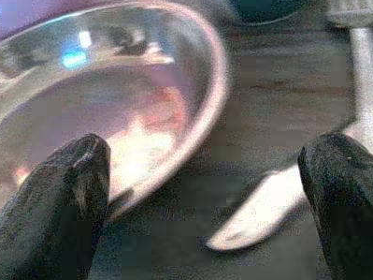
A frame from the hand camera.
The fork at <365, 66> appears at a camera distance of 6 in.
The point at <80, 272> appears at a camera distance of 3 in.
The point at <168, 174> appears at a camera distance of 4 in.
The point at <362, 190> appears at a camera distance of 3 in.
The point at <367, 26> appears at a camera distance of 6 in.
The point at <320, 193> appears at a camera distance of 4 in.
